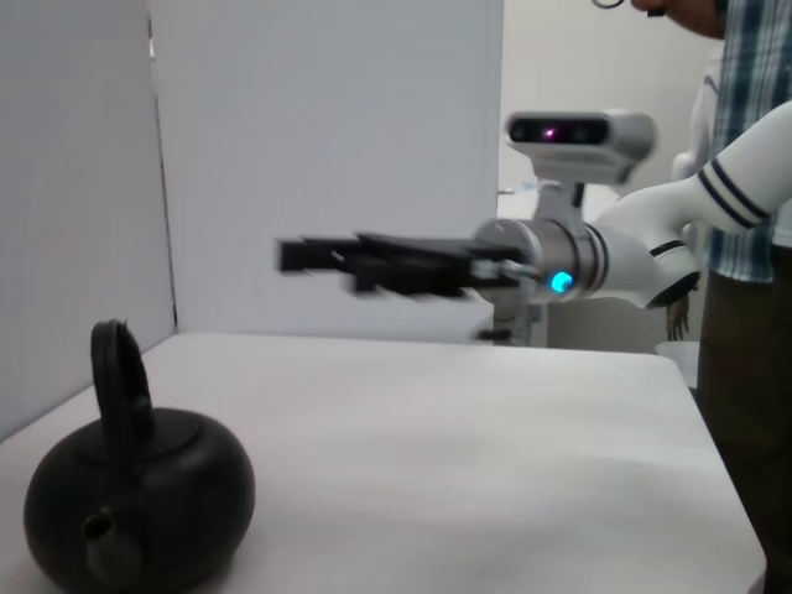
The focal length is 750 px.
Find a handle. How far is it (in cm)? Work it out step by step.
Pixel: (119, 371)
Edges: (110, 322), (134, 460)
Size in the image = sqrt((134 - 110)^2 + (460 - 322)^2) = 140 px
Physical size ≈ 8.1 cm
Distance = focal length * physical size / size in the image = 750 * 8.1 / 140 = 43.4 cm
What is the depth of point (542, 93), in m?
2.693
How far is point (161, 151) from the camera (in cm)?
90.7
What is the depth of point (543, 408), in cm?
71.0
